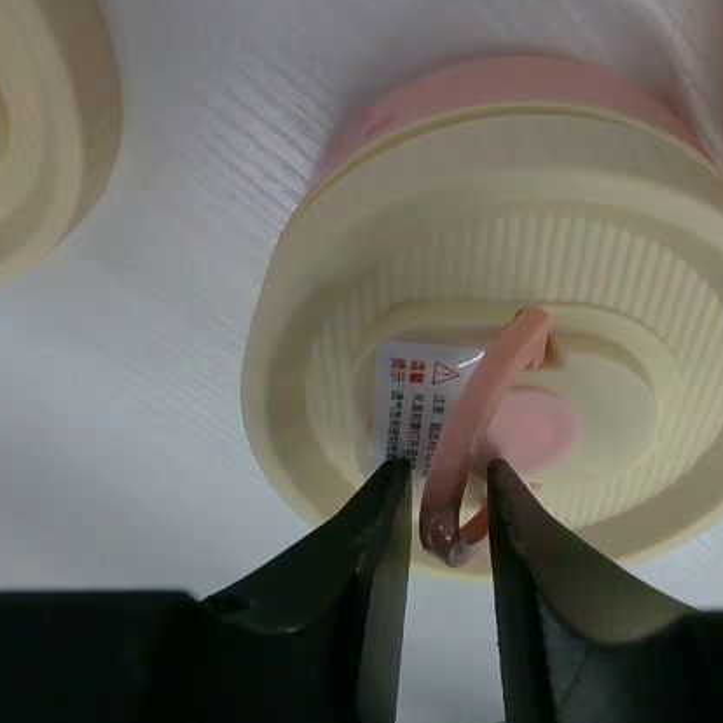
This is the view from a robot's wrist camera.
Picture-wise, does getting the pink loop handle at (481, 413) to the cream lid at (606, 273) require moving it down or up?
up

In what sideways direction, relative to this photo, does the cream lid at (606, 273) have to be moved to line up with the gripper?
left

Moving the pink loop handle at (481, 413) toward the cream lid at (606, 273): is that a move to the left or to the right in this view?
right

